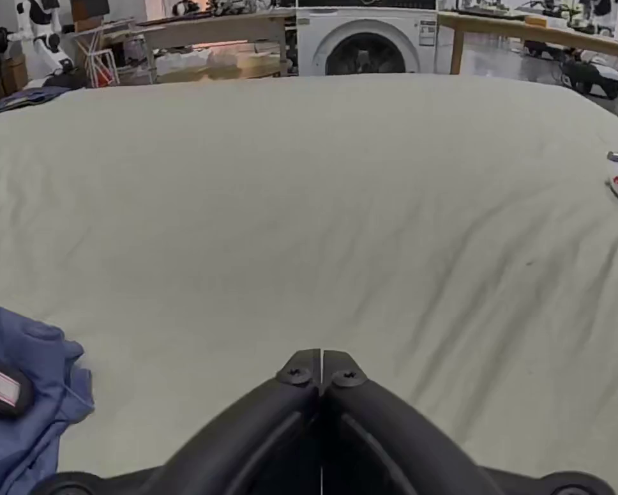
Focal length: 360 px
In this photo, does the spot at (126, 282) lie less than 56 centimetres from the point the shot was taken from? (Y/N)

Y

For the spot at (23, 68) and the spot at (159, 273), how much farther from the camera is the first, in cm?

about 307.6 centimetres

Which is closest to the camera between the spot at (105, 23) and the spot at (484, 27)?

the spot at (484, 27)

